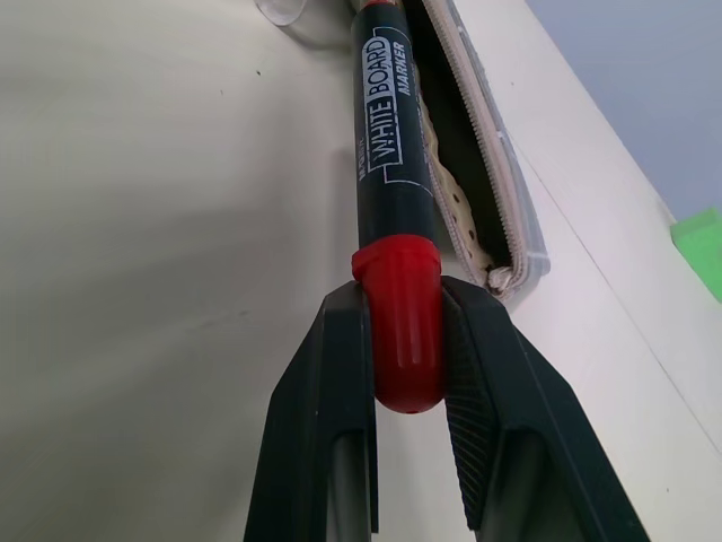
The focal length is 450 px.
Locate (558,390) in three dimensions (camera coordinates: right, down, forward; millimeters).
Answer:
(30, 17, 64)

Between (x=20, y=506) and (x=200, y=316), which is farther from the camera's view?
(x=200, y=316)

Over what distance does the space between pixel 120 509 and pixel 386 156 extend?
94 millimetres

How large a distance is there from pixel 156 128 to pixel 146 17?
5.0 cm

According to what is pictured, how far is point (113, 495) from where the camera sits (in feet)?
0.281

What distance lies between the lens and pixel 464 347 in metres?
0.071

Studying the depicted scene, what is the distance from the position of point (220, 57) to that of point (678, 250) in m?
0.555

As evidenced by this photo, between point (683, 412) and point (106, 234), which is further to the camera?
point (683, 412)

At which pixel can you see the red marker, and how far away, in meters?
(392, 192), 0.102 meters

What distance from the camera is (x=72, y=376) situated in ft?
0.303

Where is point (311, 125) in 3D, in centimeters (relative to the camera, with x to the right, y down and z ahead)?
(-1.8, -6.0, 18.4)

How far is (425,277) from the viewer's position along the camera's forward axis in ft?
0.285

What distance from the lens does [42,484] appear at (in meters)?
0.081

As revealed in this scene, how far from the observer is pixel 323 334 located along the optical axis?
0.072 meters

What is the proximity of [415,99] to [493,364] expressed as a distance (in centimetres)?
8.2

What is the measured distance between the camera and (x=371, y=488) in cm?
6.6

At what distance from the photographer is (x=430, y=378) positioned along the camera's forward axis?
0.078 m

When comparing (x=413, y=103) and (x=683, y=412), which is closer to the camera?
(x=413, y=103)
